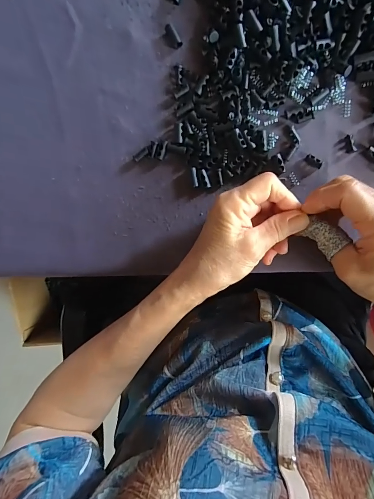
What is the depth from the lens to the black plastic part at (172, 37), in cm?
26.7
